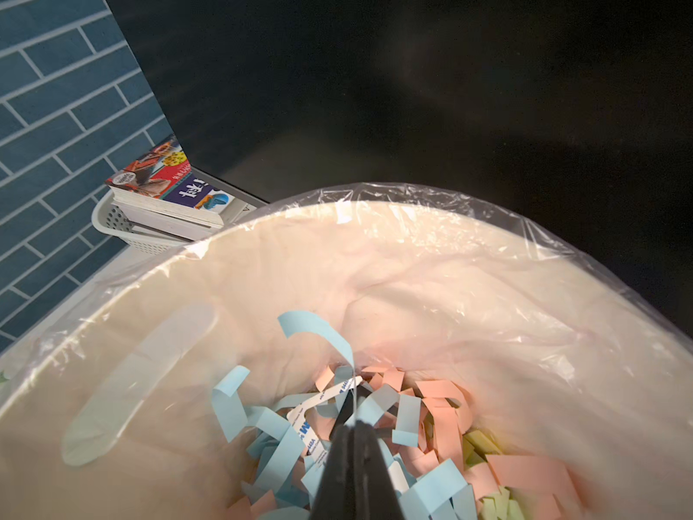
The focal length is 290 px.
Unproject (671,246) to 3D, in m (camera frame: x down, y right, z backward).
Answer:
(-0.006, 0.157, -0.140)

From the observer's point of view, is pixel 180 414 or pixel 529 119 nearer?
pixel 529 119

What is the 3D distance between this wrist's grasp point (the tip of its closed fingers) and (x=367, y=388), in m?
0.193

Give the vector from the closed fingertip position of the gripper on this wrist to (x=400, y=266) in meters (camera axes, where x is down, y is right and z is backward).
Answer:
(-0.049, 0.032, -0.082)

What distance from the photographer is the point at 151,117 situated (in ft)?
2.056

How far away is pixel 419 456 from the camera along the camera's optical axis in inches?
9.12

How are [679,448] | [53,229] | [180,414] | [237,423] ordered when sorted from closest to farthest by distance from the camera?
[679,448] → [180,414] → [237,423] → [53,229]

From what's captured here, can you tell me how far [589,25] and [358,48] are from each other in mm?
100

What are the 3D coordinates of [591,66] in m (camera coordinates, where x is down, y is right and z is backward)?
(-0.070, 0.096, -0.116)

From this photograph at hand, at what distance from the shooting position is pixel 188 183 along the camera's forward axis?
50.0 cm

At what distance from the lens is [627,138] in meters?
0.125

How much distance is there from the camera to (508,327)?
0.156 m

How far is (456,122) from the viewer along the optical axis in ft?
0.514

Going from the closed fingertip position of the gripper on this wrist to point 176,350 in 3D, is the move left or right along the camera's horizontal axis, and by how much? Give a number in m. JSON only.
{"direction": "left", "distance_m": 0.098}

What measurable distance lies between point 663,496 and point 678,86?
144 millimetres

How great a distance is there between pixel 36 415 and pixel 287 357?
14.6cm

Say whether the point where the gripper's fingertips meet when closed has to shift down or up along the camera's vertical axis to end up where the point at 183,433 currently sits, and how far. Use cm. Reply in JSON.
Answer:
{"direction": "down", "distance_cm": 5.2}

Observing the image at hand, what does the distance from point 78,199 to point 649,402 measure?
78.4 centimetres

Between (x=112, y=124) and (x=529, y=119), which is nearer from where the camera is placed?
(x=529, y=119)

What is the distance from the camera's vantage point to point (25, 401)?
4.46 inches

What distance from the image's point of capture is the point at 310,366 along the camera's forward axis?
257 millimetres

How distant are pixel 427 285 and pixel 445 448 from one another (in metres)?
0.141

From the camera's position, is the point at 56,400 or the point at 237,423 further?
the point at 237,423

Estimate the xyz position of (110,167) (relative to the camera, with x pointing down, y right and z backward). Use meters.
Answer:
(-0.172, -0.472, -0.587)

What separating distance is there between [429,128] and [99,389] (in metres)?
0.209

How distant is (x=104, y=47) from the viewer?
20.69 inches

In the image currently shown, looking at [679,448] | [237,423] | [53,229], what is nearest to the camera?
[679,448]
